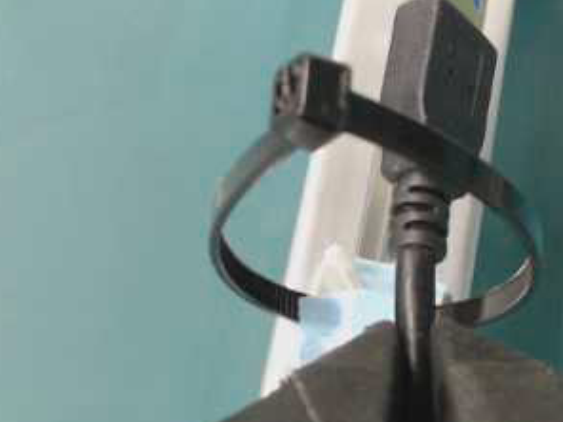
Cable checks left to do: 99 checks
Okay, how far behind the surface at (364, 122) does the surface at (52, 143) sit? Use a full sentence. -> Along the viewing axis, the surface at (52, 143) lies beyond the surface at (364, 122) by 4.1 inches.
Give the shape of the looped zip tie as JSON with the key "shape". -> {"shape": "ring"}
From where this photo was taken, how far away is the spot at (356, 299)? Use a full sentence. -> As far as I can tell, the spot at (356, 299) is 7.1 inches from the camera.
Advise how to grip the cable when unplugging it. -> Hold the rigid plug, not the cord.
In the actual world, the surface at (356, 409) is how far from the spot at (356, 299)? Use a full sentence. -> The estimated distance from the spot at (356, 299) to the surface at (356, 409) is 2.5 inches.
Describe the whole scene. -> A black cable with a chunky rectangular connector stands in front of a pale, slanted strip, with a black zip tie looped around it. Something pale blue and a dark grey piece sit near the bottom. The background is a plain teal surface.
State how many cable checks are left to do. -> 99 checks
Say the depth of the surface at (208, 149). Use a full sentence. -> In camera coordinates, the surface at (208, 149) has a depth of 9.3 inches.
